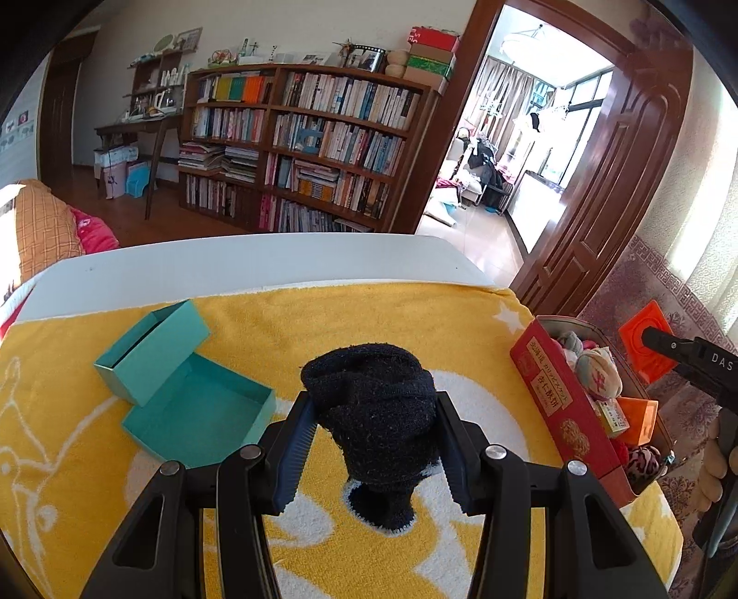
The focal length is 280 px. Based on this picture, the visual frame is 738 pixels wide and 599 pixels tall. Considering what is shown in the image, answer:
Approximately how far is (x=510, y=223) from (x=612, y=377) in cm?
434.6

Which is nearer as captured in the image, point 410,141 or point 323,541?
point 323,541

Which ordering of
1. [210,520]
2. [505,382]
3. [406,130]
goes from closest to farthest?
[210,520] → [505,382] → [406,130]

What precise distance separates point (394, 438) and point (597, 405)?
26.8 centimetres

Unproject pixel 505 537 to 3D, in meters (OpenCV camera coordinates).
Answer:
(0.029, 0.046, 0.044)

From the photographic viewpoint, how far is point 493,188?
12.401ft

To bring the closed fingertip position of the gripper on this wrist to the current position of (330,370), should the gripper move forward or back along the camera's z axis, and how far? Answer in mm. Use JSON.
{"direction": "back", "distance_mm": 18}

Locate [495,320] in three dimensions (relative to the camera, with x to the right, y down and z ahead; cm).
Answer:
(17.1, -0.5, 37.1)

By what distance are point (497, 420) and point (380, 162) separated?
1.35 m

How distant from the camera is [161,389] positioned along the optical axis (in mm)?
163

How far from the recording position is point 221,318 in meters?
0.25

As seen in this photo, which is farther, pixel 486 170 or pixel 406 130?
pixel 486 170

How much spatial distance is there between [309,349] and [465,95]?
4.899ft

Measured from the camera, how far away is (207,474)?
65mm

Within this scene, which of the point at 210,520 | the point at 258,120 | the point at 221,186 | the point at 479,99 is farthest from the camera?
the point at 479,99

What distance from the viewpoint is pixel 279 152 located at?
1309mm

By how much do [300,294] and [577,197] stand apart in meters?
1.49

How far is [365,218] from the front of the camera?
1.44 metres

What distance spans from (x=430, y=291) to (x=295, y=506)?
301mm

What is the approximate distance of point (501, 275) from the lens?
2.29 m

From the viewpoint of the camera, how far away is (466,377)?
27.8 cm

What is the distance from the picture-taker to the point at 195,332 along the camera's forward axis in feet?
0.58

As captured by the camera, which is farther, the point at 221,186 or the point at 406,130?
the point at 221,186

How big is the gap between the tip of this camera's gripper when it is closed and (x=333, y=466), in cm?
8.7

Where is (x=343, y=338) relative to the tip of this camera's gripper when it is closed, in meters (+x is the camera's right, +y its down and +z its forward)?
(-0.028, -0.021, 0.147)

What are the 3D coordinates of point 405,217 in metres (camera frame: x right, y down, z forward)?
(0.187, -0.618, 1.547)

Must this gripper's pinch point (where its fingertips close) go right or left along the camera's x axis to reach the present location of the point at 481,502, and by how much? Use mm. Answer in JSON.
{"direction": "right", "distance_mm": 29}
